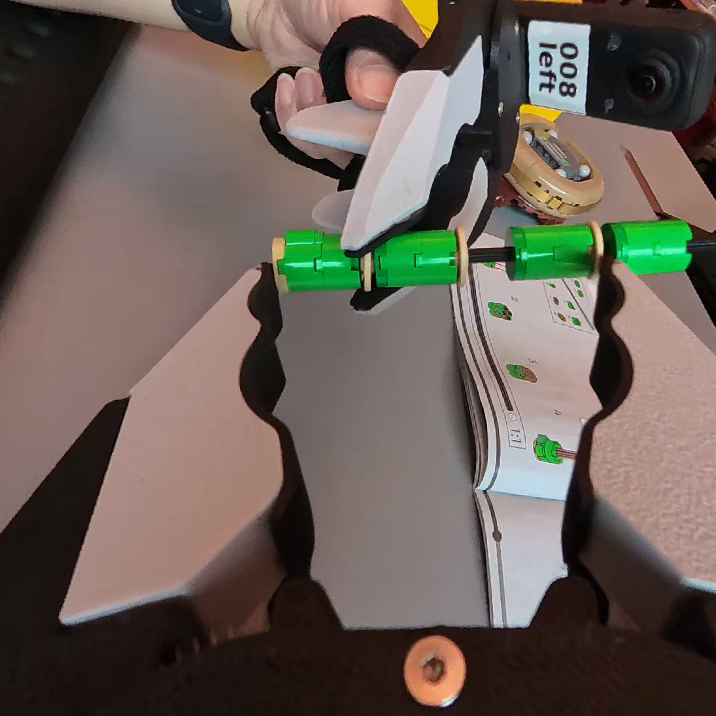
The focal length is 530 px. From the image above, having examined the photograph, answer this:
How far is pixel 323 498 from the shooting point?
0.23m

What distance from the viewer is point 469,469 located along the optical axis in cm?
25.9

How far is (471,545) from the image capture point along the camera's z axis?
23.8 cm

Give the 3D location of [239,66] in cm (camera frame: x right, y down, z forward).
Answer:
(-7.7, -20.1, 35.6)

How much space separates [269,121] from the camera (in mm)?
243

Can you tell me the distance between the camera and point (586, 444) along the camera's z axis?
7.6 cm

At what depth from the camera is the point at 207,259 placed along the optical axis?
0.26m

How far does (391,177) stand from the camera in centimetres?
13.9

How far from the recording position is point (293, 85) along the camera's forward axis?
22.2 centimetres

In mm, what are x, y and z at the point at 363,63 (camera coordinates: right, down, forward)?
(3, -103, 174)

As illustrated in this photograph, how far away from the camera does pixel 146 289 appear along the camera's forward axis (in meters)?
0.24

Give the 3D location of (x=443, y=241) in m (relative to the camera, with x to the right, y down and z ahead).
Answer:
(0.024, -0.033, 0.139)
